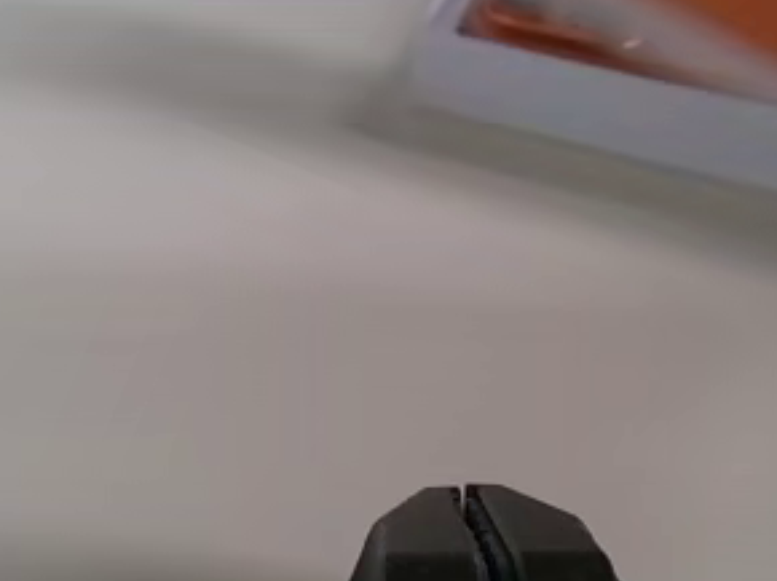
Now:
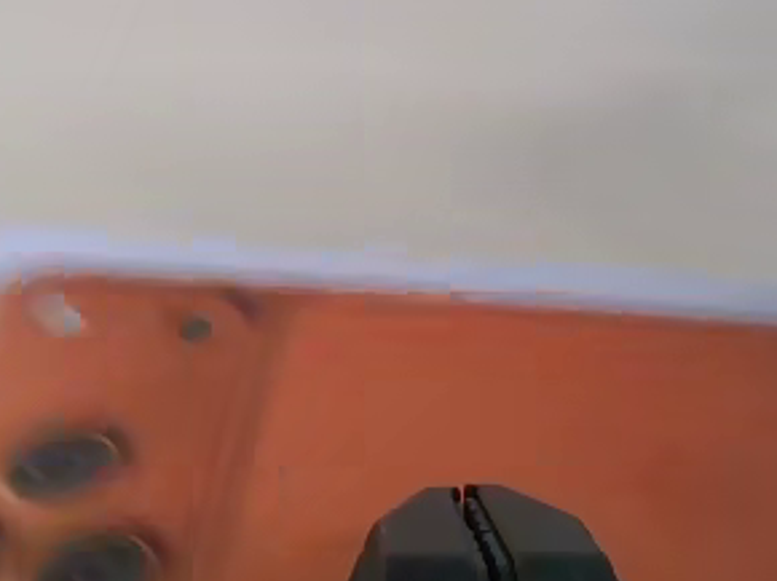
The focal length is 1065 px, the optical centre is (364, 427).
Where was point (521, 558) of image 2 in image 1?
on the gripper
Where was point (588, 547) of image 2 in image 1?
on the gripper
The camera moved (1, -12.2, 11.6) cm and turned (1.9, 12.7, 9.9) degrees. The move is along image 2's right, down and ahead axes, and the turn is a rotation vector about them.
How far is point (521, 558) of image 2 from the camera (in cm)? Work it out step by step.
In image 1: it moves with the camera, so can't triangulate
Depth by eye ~ 7.5 cm
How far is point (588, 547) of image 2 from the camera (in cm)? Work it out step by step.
In image 1: it moves with the camera, so can't triangulate
Depth by eye ~ 7.7 cm
